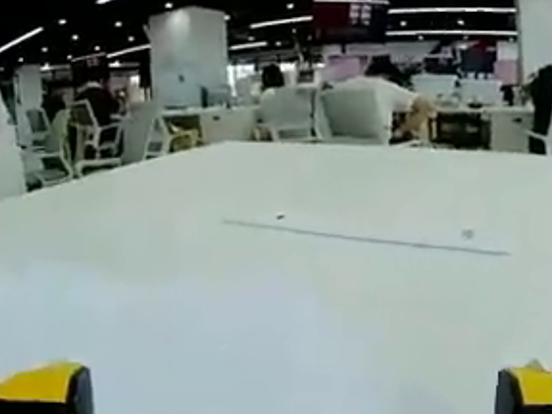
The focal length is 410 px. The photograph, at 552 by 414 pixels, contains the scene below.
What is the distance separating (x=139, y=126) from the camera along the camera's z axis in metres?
2.157

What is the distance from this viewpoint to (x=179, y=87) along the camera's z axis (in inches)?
205.13

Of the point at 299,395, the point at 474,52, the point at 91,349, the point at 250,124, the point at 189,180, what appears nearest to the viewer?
the point at 299,395

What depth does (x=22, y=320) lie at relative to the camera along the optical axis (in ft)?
0.791

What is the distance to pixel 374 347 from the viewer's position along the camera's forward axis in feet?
0.694

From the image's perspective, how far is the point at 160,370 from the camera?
19.9 cm

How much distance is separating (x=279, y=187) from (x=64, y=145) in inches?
107.04

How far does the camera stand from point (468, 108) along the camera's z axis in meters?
2.752

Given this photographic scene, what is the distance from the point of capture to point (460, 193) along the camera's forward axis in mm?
497

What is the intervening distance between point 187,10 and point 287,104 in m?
2.517

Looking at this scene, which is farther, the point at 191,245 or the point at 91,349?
the point at 191,245

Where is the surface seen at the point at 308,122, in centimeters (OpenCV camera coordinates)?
(30.7, -80.0, 376.3)

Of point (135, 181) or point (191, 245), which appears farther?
point (135, 181)

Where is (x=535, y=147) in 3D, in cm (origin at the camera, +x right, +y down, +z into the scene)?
(170.2, -38.1, 224.7)

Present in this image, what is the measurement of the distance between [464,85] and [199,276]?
355.0cm

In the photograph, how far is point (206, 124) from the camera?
3696 millimetres

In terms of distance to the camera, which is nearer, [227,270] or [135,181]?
[227,270]

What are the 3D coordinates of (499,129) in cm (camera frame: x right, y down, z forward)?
(159.1, -54.2, 254.4)

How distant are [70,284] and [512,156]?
804 millimetres

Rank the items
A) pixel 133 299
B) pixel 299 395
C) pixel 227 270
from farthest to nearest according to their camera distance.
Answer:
pixel 227 270 → pixel 133 299 → pixel 299 395

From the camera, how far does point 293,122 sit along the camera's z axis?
12.260 ft

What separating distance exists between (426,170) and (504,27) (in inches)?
225.50

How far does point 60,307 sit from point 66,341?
5.1cm
